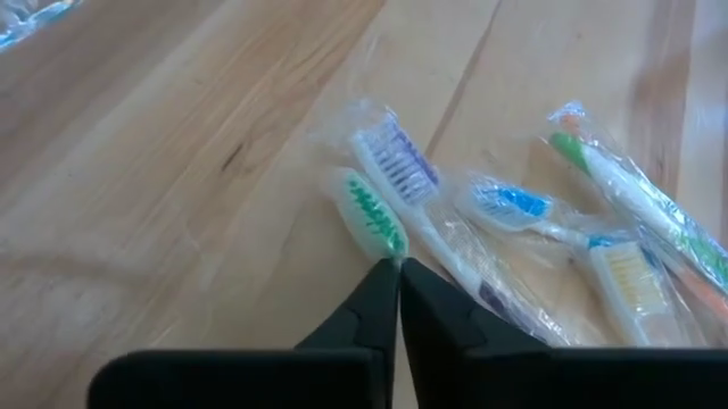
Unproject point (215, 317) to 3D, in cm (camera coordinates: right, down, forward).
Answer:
(-4.0, 2.9, 9.7)

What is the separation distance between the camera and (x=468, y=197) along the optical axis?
0.431 ft

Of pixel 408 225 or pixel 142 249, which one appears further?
pixel 408 225

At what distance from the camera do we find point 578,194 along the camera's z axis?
0.163 m

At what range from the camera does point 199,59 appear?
0.115 metres

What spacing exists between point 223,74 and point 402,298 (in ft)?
0.289

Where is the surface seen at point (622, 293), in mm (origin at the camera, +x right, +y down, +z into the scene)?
(104, 35, 148)

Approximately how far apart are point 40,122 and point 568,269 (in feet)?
0.593

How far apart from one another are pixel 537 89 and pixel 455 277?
10.5 centimetres

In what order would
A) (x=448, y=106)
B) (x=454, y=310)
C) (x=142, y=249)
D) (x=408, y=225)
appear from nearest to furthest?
(x=454, y=310), (x=142, y=249), (x=408, y=225), (x=448, y=106)

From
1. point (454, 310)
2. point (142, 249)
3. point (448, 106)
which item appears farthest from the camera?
point (448, 106)

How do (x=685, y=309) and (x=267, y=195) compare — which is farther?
(x=685, y=309)

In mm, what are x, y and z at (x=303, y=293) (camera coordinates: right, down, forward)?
(-18, 25, 107)

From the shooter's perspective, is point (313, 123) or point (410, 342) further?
point (313, 123)

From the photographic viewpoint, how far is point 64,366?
83mm

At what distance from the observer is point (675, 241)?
5.76 inches

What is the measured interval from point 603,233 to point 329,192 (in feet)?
0.399

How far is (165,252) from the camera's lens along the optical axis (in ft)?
0.318

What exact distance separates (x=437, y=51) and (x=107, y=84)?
119 mm

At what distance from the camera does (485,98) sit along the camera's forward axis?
0.158m

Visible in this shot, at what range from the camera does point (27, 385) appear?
8.0 cm

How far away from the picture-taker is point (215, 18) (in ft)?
0.396

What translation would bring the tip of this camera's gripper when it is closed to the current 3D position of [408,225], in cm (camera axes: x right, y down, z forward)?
(0.4, -1.3, 1.2)

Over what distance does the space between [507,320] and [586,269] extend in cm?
4.9

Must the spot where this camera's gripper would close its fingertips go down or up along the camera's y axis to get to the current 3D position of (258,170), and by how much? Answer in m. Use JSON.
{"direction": "up", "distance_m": 0.030}

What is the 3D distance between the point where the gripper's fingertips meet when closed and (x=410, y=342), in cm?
2.4

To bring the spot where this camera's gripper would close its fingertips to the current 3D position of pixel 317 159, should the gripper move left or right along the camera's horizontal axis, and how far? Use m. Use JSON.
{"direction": "left", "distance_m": 0.026}
